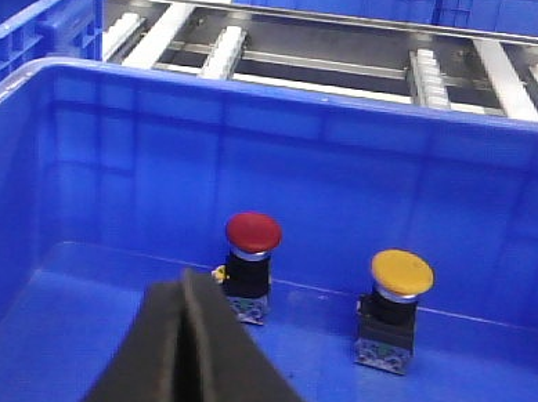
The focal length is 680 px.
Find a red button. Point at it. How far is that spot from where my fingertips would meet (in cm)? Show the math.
Where the fingertips would meet: at (183, 328), depth ≈ 11.7 cm
Red button: at (252, 231), depth ≈ 45.1 cm
Forward = object depth − fingertip depth = 45.1 − 11.7 = 33.4 cm
Right of the fingertips ≈ 4.8 cm
Down from the fingertips ≈ 2.6 cm
Distance = √(forward² + right² + down²) = √(33.4² + 4.8² + 2.6²) = 33.8 cm
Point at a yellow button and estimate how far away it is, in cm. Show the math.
Pixel: (403, 272)
Edges: (372, 272), (432, 272)
Apparent size = 432 − 372 = 60 px
Actual size ≈ 3.6 cm
Depth = focal length × actual size ÷ apparent size = 680 × 3.6 ÷ 60 = 40.8 cm
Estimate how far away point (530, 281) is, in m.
0.465
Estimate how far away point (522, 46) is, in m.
0.931
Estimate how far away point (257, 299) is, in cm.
46.6
